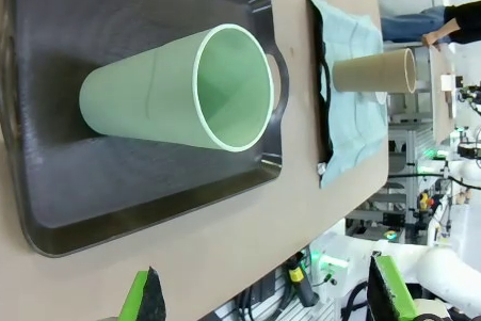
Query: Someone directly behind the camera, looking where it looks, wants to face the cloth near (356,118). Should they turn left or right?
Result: right
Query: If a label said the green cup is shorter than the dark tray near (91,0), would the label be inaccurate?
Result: no
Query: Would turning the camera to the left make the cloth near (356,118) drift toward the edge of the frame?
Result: yes
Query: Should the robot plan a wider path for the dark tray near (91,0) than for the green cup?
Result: yes
